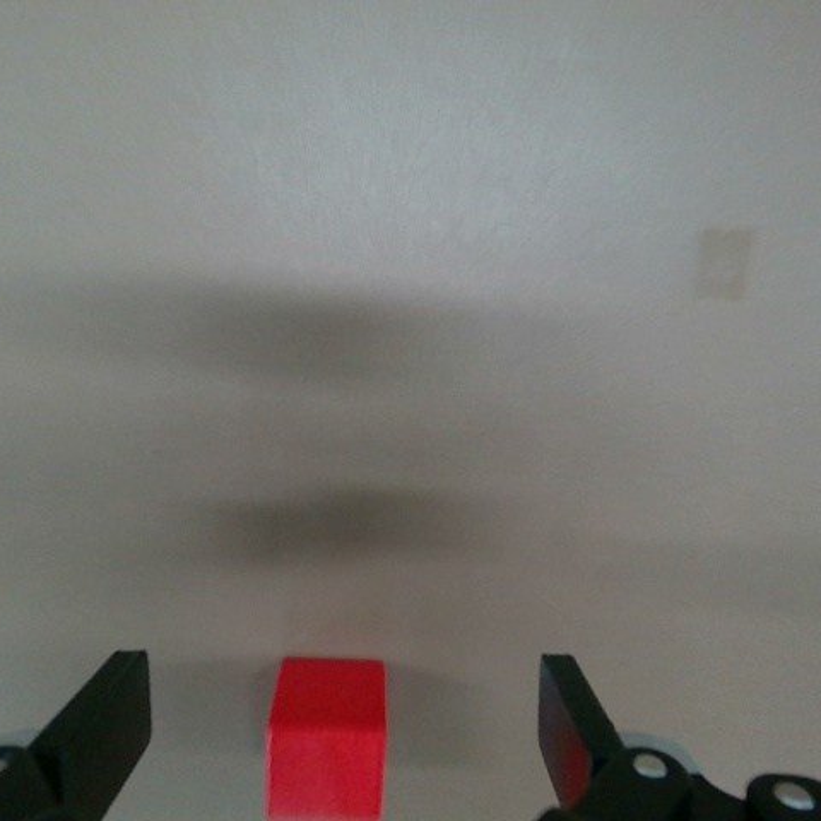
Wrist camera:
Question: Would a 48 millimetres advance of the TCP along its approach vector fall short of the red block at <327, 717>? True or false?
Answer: true

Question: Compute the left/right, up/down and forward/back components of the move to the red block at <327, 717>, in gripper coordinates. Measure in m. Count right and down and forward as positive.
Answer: -0.015, 0.070, 0.101

